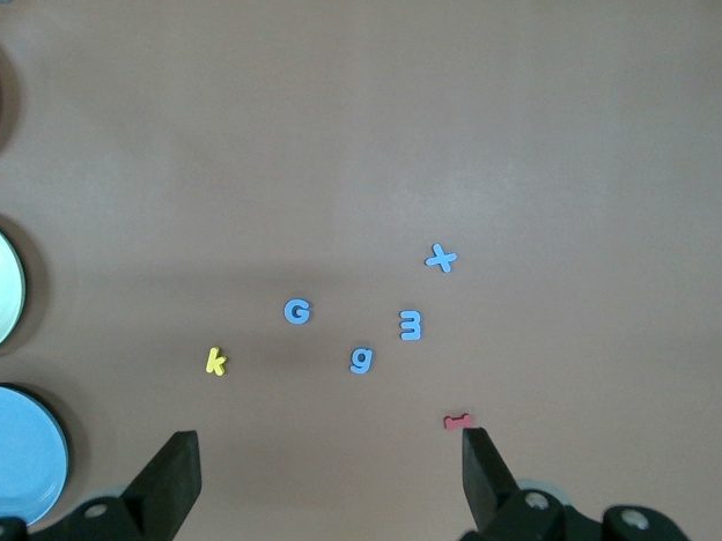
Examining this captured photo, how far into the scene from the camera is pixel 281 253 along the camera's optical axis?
1.839ft

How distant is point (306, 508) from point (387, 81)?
556 mm

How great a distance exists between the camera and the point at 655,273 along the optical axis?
0.546m

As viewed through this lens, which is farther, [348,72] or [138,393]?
[138,393]

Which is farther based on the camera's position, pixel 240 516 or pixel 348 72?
pixel 240 516

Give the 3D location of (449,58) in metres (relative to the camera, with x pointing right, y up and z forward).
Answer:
(0.105, 0.253, 0.531)

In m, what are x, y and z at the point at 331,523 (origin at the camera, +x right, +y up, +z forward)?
(-0.039, -0.337, 0.591)

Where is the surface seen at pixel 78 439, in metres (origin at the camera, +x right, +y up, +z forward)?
(-0.379, -0.227, 0.592)

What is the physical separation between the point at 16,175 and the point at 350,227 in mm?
428

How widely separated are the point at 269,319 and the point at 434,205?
0.252 metres

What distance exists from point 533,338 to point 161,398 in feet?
1.596

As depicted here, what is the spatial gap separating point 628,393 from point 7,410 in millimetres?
804

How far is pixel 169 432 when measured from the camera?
1.926 ft

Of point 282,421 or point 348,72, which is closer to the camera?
point 348,72

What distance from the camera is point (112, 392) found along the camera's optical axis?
23.02 inches

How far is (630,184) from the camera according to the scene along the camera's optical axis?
53.8 centimetres

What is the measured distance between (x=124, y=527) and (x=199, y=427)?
1.758 ft

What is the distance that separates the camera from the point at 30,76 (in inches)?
21.67

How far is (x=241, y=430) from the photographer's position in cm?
58.3

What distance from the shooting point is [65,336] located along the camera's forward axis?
58.0 centimetres

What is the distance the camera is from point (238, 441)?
58.5 centimetres
